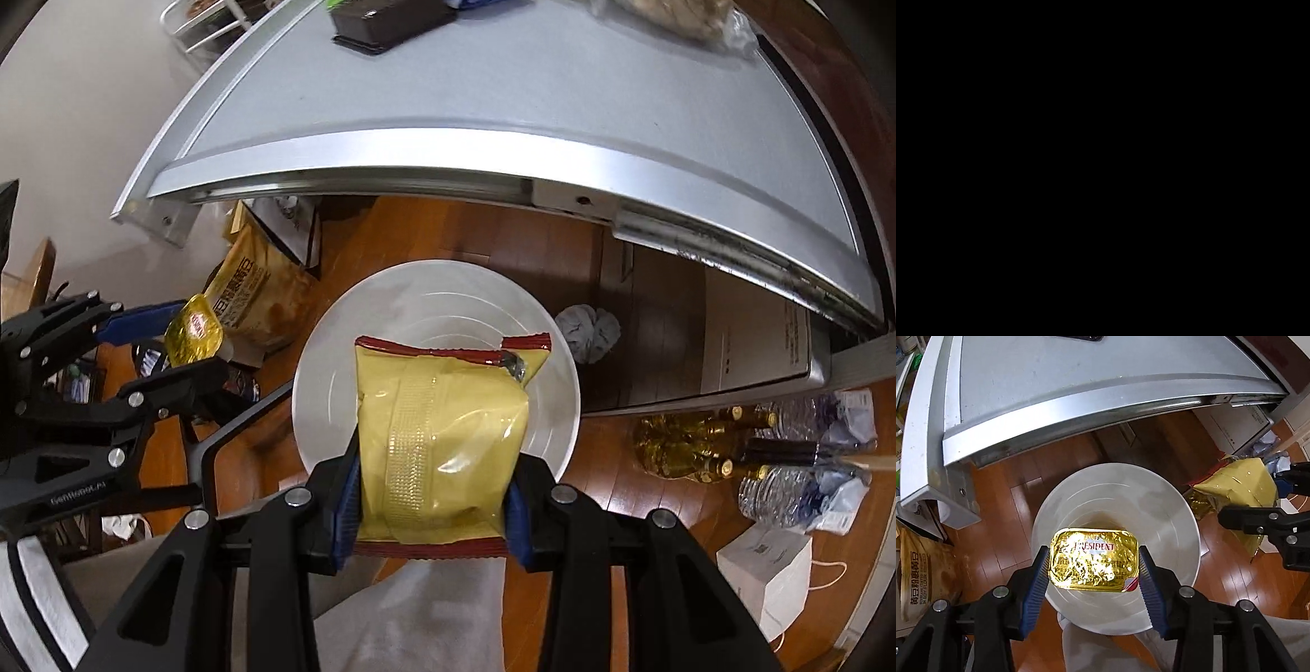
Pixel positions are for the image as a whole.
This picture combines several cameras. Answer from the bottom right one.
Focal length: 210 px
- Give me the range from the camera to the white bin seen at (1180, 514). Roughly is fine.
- 36 centimeters
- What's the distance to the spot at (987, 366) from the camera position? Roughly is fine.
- 11 centimeters
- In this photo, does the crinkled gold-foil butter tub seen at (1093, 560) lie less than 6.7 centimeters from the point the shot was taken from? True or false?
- False
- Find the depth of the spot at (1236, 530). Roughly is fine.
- 14 centimeters
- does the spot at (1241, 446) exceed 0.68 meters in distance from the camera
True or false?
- False
